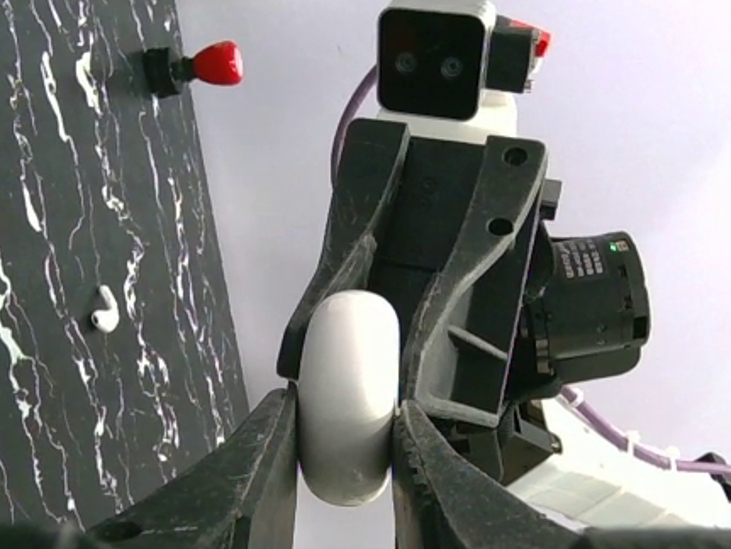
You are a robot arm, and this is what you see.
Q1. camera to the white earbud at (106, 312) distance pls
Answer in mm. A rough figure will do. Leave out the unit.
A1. 423

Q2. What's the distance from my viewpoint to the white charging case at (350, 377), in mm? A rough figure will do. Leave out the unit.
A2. 134

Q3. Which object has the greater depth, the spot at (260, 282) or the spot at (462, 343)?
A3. spot at (260, 282)

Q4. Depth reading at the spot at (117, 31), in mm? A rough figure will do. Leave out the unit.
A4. 521

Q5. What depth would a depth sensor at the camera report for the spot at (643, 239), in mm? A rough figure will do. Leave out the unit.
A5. 723

